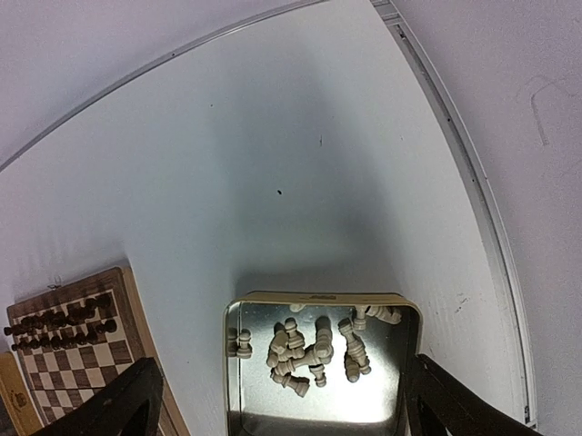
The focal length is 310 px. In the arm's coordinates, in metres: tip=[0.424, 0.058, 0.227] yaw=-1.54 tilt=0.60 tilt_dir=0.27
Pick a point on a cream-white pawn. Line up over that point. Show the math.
Cream-white pawn: at (245, 350)
Going straight down, the gripper lands at: (315, 300)
Gap right in the image ≈ -0.076 m
Gap up in the image ≈ -0.060 m
Image right, in the arm's axes = (cos(yaw), sin(yaw)) = (cos(-1.54), sin(-1.54)) = (0.031, -1.000)
Image up, in the arm's axes = (-sin(yaw), cos(yaw)) = (1.000, 0.031)
Move = gap right * image right + gap up * image up = -0.076 * (0.031, -1.000) + (-0.060) * (1.000, 0.031) = (-0.062, 0.074) m
New position = tip + move = (0.424, 0.058) + (-0.062, 0.074) = (0.362, 0.132) m
Length of the move = sqrt((-0.062)^2 + 0.074^2) = 0.097 m
Already lined up (within 0.02 m)? 0.097 >= 0.02, so no
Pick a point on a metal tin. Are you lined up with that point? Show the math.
Metal tin: at (365, 408)
Going straight down, the gripper lands at: (315, 300)
Gap right in the image ≈ 0.052 m
Gap up in the image ≈ -0.135 m
Image right, in the arm's axes = (cos(yaw), sin(yaw)) = (cos(-1.54), sin(-1.54)) = (0.031, -1.000)
Image up, in the arm's axes = (-sin(yaw), cos(yaw)) = (1.000, 0.031)
Move = gap right * image right + gap up * image up = 0.052 * (0.031, -1.000) + (-0.135) * (1.000, 0.031) = (-0.133, -0.056) m
New position = tip + move = (0.424, 0.058) + (-0.133, -0.056) = (0.291, 0.002) m
Length of the move = sqrt((-0.133)^2 + (-0.056)^2) = 0.144 m
Lined up (within 0.02 m)? 0.144 >= 0.02, so no
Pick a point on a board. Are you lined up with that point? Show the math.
Board: at (64, 377)
Going straight down, the gripper lands at: (315, 300)
Gap right in the image ≈ -0.355 m
Gap up in the image ≈ -0.140 m
Image right, in the arm's axes = (cos(yaw), sin(yaw)) = (cos(-1.54), sin(-1.54)) = (0.031, -1.000)
Image up, in the arm's axes = (-sin(yaw), cos(yaw)) = (1.000, 0.031)
Move = gap right * image right + gap up * image up = -0.355 * (0.031, -1.000) + (-0.140) * (1.000, 0.031) = (-0.151, 0.351) m
New position = tip + move = (0.424, 0.058) + (-0.151, 0.351) = (0.273, 0.409) m
Length of the move = sqrt((-0.151)^2 + 0.351^2) = 0.382 m
Lined up (within 0.02 m)? 0.382 >= 0.02, so no
